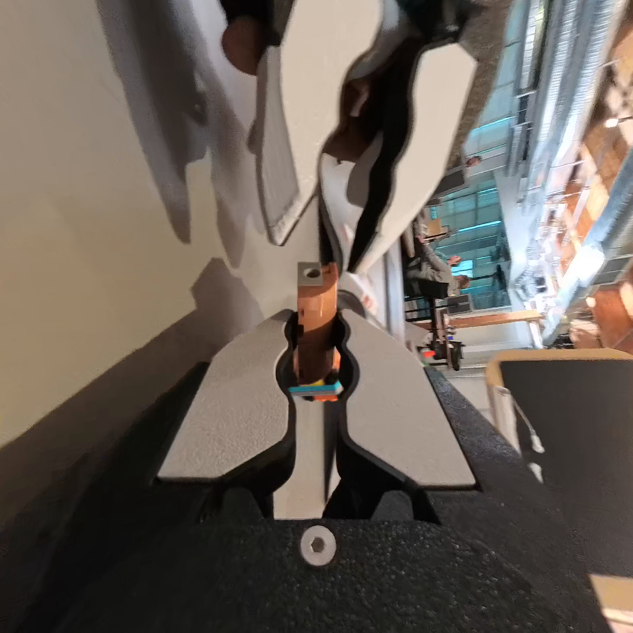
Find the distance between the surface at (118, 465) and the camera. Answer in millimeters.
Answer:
63 millimetres
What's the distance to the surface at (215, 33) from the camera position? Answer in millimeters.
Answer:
181 millimetres
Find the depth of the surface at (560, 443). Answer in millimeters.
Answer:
438 millimetres
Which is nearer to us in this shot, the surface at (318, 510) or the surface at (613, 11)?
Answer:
the surface at (318, 510)
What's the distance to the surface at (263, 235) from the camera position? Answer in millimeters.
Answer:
194 millimetres
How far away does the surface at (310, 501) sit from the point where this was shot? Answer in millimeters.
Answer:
196 millimetres
